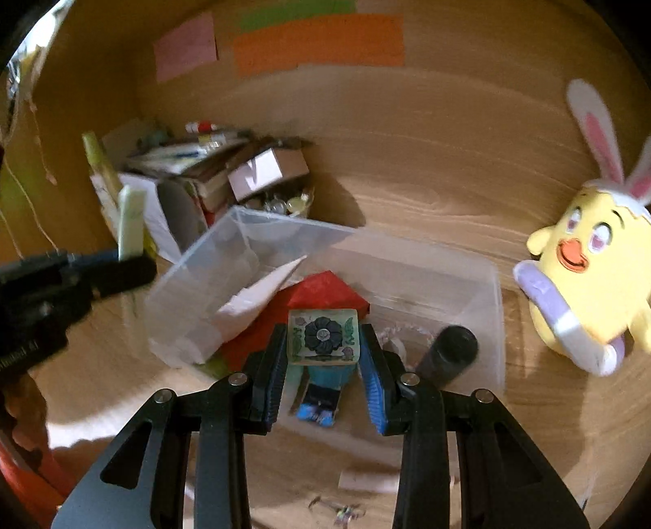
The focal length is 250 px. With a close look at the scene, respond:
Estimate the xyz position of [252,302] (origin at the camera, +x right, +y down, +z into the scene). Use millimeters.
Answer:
(-54, 25, 190)

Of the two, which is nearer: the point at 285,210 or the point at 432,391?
the point at 432,391

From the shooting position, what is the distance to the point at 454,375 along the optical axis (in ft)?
0.37

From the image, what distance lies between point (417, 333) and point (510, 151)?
0.719ft

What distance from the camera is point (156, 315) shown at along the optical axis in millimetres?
170

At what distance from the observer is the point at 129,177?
22.4 centimetres

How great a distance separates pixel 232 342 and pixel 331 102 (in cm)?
26.2

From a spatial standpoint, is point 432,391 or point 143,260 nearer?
point 432,391

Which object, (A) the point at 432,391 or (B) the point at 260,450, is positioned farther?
(B) the point at 260,450

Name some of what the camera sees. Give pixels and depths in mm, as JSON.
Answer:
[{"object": "red card", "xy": [321, 293], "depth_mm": 214}, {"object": "black cylinder", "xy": [449, 352], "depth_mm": 110}]

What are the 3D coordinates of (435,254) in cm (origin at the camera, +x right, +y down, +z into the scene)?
(9.3, -1.2, 18.8)

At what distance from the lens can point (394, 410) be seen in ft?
0.22

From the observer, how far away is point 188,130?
312mm

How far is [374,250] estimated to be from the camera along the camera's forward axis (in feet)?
0.70

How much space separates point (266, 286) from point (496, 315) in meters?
0.18

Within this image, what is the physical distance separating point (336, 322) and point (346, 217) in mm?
242

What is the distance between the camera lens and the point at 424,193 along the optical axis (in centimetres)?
27.1

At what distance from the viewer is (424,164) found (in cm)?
24.8
